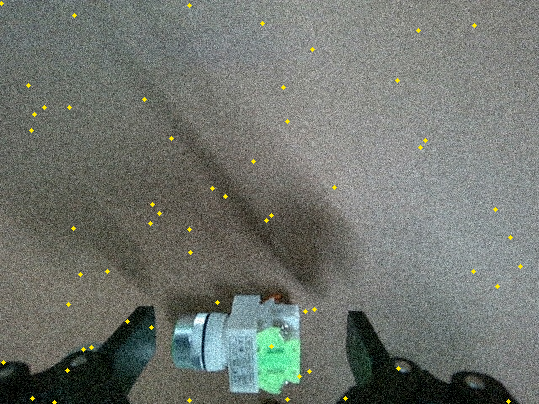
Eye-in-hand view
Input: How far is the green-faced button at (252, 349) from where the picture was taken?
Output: The camera is 14.6 centimetres from the green-faced button at (252, 349).
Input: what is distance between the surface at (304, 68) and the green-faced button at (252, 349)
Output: I get 12.7 centimetres.
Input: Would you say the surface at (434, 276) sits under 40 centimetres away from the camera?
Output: Yep
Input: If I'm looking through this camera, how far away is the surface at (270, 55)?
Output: I'd estimate 14.0 centimetres.
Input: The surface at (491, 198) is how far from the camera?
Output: 15.3 centimetres, roughly.
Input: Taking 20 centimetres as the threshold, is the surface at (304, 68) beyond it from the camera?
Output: Nope
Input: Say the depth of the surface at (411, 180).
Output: Depth: 15.2 centimetres.
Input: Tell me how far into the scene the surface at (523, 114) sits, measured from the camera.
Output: Somewhere near 14.3 centimetres.
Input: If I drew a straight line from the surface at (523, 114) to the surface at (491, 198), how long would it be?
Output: The distance is about 3.9 centimetres.
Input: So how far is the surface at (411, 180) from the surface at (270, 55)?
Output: 8.5 centimetres
